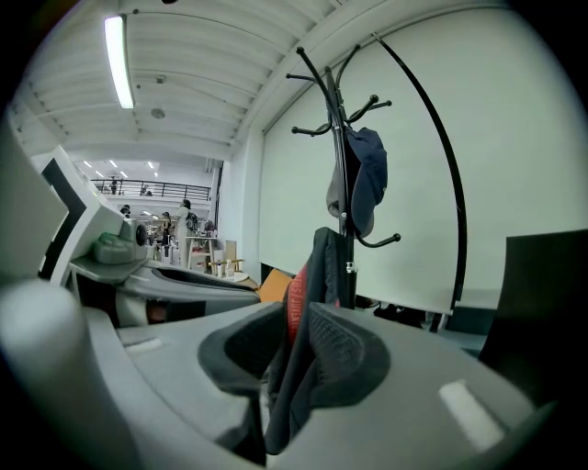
Any idea how far point x=184, y=166 is from point x=277, y=211?
(A) 26628 mm
(B) 7073 mm
(C) 13723 mm
(D) 3645 mm
Answer: B
So which is further, the cloth at x=319, y=262 or point x=277, y=211?
(A) point x=277, y=211
(B) the cloth at x=319, y=262
Answer: A
camera-to-point x=268, y=284 minus camera-to-pole at x=338, y=156?
(A) 544 mm
(B) 1057 mm
Answer: A
i need the depth for point x=391, y=296
(A) 1324 mm
(B) 2112 mm
(C) 831 mm
(D) 521 mm
Answer: D
